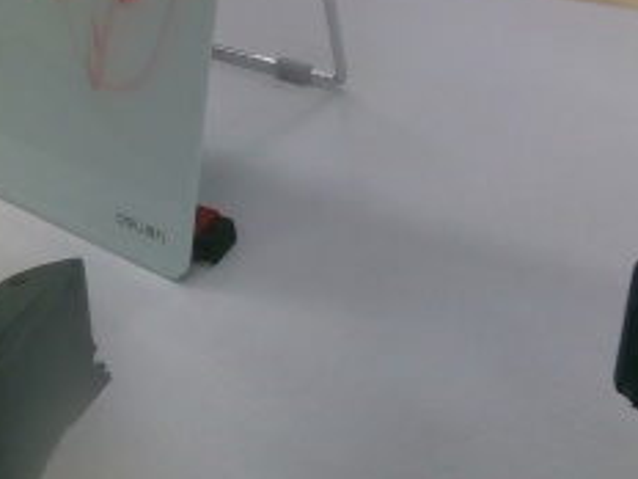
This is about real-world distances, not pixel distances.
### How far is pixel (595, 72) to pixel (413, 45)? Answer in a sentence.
Going straight from pixel (595, 72) to pixel (413, 45) covers 92 mm.

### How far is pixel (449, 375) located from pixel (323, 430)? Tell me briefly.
Straight-line distance, pixel (449, 375) to pixel (323, 430): 40 mm.

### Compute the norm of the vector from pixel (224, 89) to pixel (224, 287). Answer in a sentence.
Going straight from pixel (224, 89) to pixel (224, 287) covers 133 mm.

